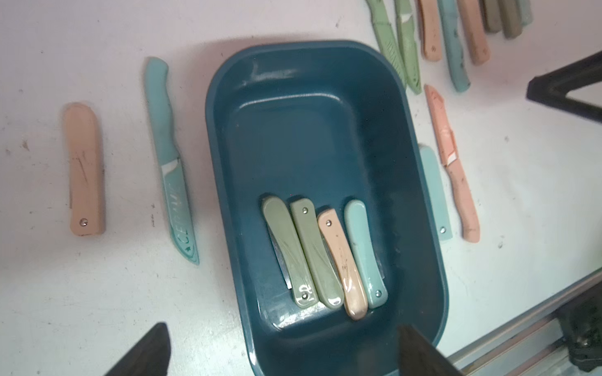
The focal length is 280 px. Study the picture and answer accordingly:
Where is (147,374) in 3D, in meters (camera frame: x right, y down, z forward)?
(-0.044, 0.050, 0.077)

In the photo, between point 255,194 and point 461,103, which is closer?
point 255,194

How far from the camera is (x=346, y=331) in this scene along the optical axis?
25.4 centimetres

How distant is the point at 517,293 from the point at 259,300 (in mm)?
297

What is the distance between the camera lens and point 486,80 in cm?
34.9

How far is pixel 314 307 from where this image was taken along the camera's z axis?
0.254 meters

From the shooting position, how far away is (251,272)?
0.241m

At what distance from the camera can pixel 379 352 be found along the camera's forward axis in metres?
0.231

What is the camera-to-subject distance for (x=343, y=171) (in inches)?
10.87

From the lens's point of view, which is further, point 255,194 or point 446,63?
point 446,63

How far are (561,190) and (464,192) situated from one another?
0.507 feet

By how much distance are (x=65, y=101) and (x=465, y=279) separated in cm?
41.5

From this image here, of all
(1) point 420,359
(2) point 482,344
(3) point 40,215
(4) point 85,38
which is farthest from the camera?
(2) point 482,344

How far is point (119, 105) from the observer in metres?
0.221

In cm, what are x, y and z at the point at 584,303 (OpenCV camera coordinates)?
(32.8, 12.6, 35.0)

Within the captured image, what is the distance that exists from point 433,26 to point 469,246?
235 millimetres

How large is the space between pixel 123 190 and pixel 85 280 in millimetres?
70

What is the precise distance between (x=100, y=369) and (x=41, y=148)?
0.548ft

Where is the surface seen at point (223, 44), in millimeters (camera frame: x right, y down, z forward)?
(-74, -128, 254)

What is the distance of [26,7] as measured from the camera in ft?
0.672

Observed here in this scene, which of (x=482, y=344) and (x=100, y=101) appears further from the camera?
(x=482, y=344)

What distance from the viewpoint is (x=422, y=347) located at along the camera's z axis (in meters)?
0.084

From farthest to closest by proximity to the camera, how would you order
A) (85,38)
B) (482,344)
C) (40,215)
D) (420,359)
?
(482,344), (85,38), (40,215), (420,359)
